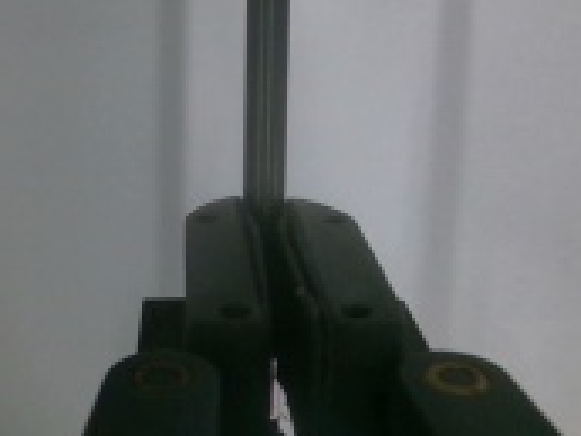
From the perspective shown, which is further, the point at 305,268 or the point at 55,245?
the point at 55,245

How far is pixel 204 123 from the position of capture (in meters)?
0.169

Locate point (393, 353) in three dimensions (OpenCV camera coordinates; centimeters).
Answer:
(1.0, 1.4, 7.8)

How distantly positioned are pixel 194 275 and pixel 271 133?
3.0 centimetres

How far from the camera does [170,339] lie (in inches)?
3.30

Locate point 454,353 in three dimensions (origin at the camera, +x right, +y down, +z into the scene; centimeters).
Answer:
(1.7, 1.4, 7.9)

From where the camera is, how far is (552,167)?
0.175m

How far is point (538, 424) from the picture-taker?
67 millimetres

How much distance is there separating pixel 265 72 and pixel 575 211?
0.331 ft

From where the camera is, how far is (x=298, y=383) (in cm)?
8.4

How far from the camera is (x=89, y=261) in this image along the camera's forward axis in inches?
6.70

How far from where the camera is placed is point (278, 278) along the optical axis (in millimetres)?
94

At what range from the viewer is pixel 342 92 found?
171 mm

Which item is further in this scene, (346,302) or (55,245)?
(55,245)

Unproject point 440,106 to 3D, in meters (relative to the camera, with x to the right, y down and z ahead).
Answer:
(0.034, -0.025, 0.173)

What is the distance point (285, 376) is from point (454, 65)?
0.105 metres

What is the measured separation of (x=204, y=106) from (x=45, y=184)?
1.64 inches

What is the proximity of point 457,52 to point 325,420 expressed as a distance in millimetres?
115

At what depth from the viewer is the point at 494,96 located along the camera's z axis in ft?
0.568

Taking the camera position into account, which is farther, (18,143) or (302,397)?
(18,143)

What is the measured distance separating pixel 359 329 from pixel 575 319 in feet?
0.386
